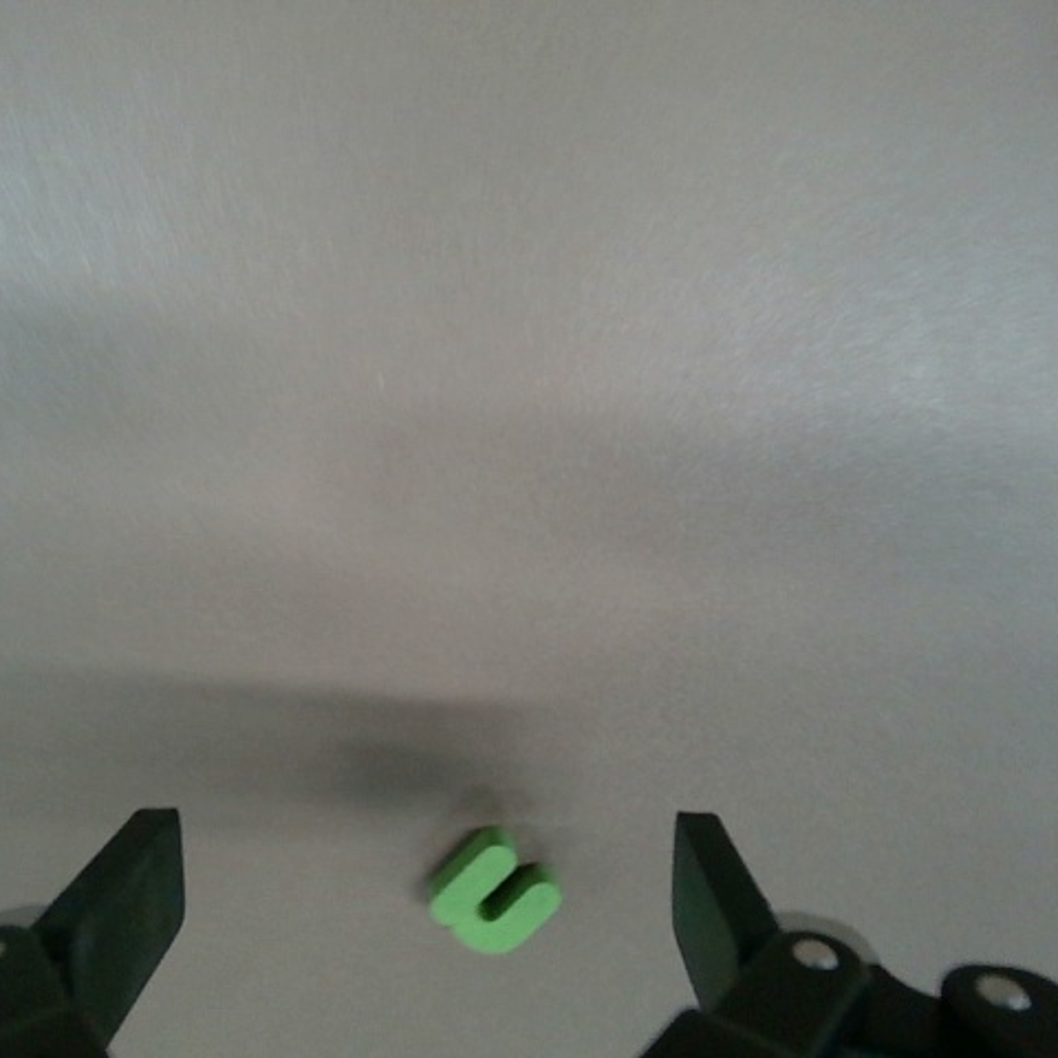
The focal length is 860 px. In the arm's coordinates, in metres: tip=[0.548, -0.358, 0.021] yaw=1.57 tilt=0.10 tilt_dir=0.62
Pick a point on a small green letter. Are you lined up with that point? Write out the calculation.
Small green letter: pixel (492, 891)
Where the gripper would land: (427, 787)
Gap right in the image ≈ 0.014 m
Gap up in the image ≈ -0.027 m
Image right, in the arm's axes = (cos(yaw), sin(yaw)) = (cos(1.57), sin(1.57)) = (0.001, 1.000)
Image up, in the arm's axes = (-sin(yaw), cos(yaw)) = (-1.000, 0.001)
Move = gap right * image right + gap up * image up = 0.014 * (0.001, 1.000) + (-0.027) * (-1.000, 0.001) = (0.027, 0.014) m
Goal = tip + move = (0.548, -0.358) + (0.027, 0.014) = (0.575, -0.344) m
Length of the move = sqrt(0.027^2 + 0.014^2) = 0.030 m
Lined up (within 0.02 m)? 0.030 >= 0.02, so no
